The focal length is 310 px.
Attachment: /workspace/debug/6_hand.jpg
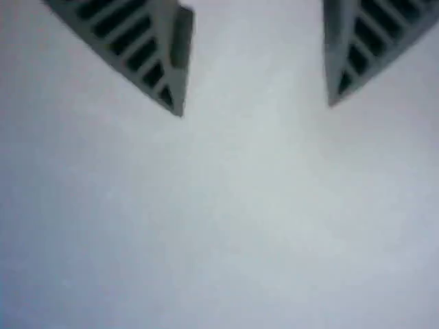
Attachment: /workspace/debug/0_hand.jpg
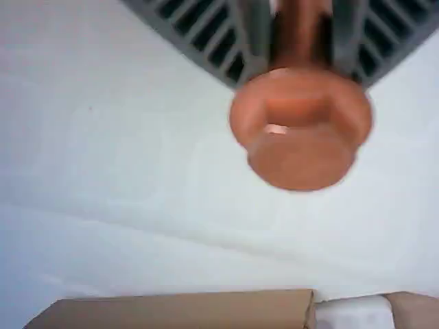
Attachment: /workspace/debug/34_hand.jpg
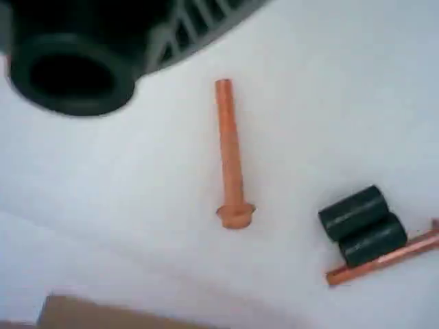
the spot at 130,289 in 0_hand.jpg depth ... 0.310 m
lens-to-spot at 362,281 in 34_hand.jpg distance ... 0.313 m
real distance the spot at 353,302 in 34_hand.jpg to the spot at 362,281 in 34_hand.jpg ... 0.023 m
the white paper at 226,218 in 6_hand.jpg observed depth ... 0.165 m
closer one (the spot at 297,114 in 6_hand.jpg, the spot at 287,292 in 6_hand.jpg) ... the spot at 287,292 in 6_hand.jpg
